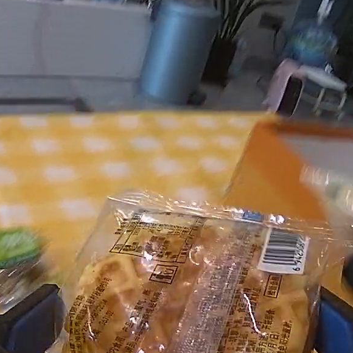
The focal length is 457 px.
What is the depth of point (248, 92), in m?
2.24
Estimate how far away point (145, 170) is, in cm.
50.6
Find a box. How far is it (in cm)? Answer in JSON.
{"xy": [275, 173], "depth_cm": 36.9}
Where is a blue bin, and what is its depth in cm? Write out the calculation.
Location: (176, 51)
Edge pixels: (149, 41), (206, 61)
Apparent size = √((206 - 149)² + (61 - 41)²) = 60 px
Physical size ≈ 24.2 cm
Distance from the camera = focal length · physical size / apparent size = 457 · 24.2 / 60 = 184.3 cm
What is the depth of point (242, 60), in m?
2.36
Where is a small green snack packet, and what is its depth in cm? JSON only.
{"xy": [6, 257], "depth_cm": 29.0}
